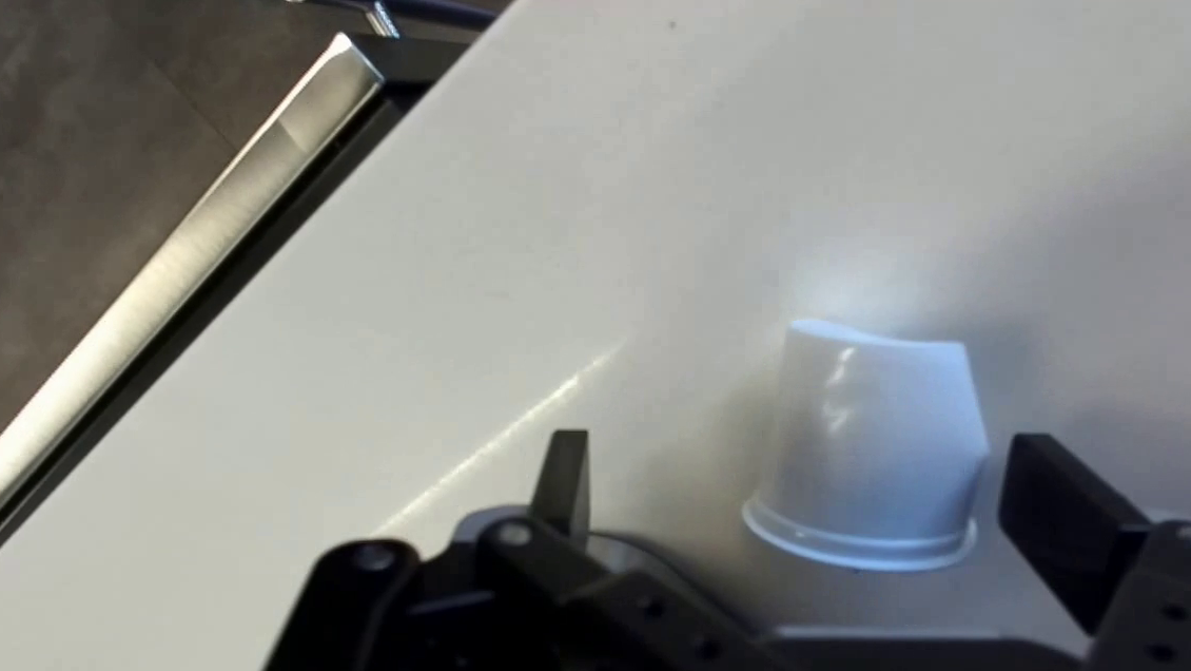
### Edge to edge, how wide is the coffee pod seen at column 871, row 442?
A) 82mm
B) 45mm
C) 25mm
B)

